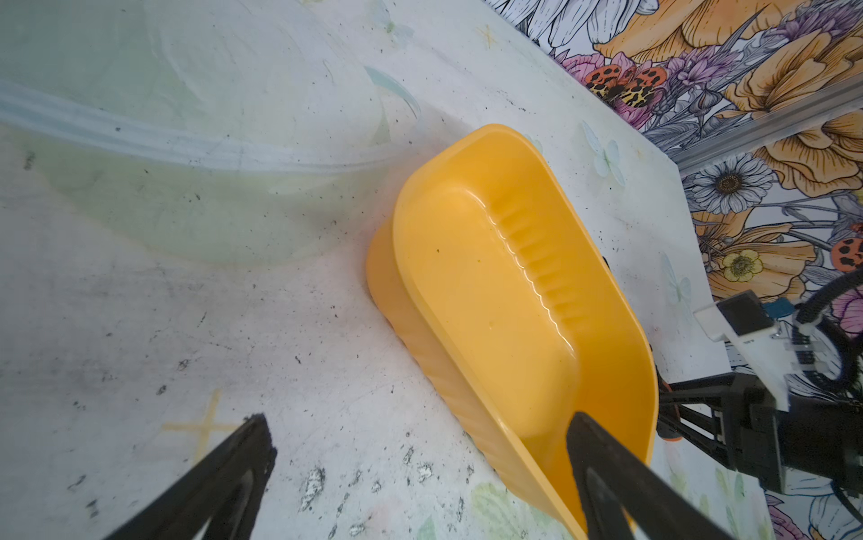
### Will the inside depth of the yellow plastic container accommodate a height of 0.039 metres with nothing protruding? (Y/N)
Y

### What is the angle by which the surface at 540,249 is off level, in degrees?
83

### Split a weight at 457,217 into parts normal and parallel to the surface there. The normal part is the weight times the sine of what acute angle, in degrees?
87

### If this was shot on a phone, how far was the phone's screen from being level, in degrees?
37

